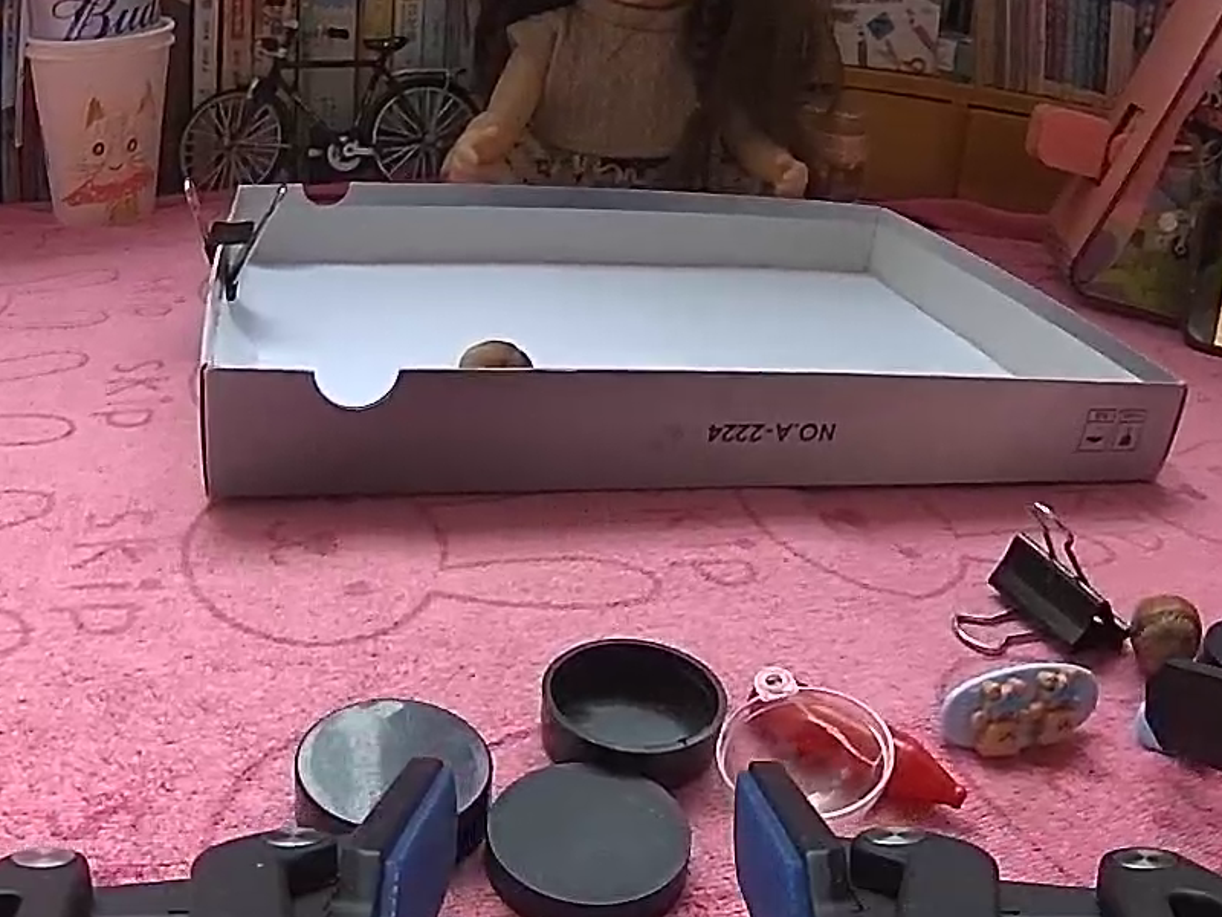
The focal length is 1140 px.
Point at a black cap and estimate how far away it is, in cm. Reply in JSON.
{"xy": [582, 847], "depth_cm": 17.9}
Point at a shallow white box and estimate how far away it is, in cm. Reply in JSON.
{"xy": [701, 336], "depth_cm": 43.2}
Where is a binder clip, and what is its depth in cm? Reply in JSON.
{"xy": [1050, 599], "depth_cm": 26.6}
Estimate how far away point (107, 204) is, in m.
0.52
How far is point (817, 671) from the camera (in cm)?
24.1
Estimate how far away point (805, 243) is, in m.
0.53
